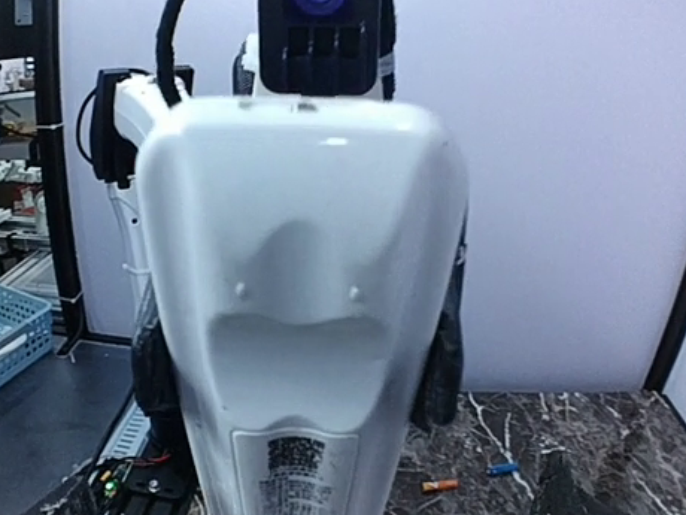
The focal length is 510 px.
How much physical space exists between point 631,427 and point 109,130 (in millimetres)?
792

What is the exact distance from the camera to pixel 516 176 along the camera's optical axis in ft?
2.206

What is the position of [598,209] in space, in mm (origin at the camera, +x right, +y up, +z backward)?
(377, 69, -687)

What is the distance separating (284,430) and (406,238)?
43 millimetres

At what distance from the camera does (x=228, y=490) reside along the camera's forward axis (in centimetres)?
10.3

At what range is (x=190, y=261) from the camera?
0.072m

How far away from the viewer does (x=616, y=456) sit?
0.610 metres

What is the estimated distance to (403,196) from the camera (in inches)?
2.71

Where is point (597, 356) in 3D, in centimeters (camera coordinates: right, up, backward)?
(42.8, -16.4, -77.7)

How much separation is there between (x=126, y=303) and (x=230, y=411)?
768mm

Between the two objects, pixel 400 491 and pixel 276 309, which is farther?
pixel 400 491

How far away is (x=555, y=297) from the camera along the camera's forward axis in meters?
0.738

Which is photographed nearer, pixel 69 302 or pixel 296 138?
pixel 296 138

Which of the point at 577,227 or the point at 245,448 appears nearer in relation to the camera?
the point at 245,448

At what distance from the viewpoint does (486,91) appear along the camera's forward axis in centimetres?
62.9

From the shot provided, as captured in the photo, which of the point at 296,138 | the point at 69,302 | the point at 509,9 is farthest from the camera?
the point at 69,302

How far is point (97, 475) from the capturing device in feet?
1.704

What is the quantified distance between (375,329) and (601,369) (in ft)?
2.797

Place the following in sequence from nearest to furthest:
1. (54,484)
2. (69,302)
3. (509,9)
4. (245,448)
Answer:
(245,448) → (54,484) → (509,9) → (69,302)

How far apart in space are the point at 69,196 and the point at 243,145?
764mm

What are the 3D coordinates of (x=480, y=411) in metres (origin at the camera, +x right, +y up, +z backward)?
(0.202, -0.222, -0.702)

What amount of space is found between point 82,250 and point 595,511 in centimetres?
81.2

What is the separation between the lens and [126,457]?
551 mm
